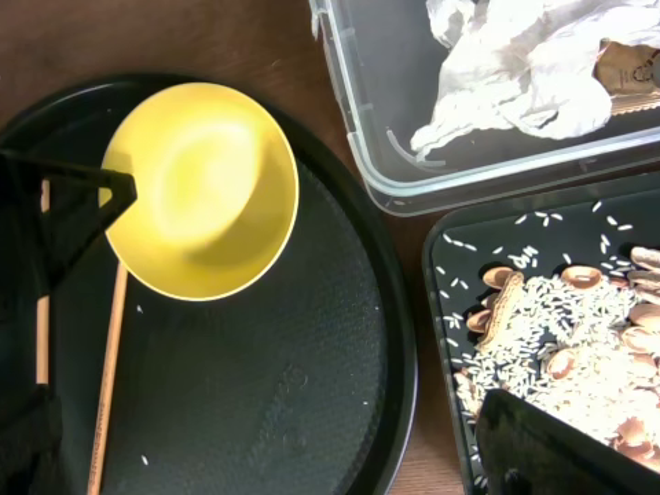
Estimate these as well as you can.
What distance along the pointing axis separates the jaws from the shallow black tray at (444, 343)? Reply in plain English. Along the gripper's pointing direction, the shallow black tray lies ahead of the fingertips by 14.5 cm.
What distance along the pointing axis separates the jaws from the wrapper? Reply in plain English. Along the gripper's pointing direction, the wrapper lies ahead of the fingertips by 16.1 cm.
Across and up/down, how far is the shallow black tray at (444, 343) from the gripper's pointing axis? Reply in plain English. The in-plane displacement from the gripper axis to the shallow black tray at (444, 343) amounts to 10.4 cm right and 9.0 cm down.
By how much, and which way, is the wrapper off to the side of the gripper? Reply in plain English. To be in line with the wrapper, the fingertips should slide 17.4 cm right.
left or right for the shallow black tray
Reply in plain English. Measured against the claw, the shallow black tray lies right.
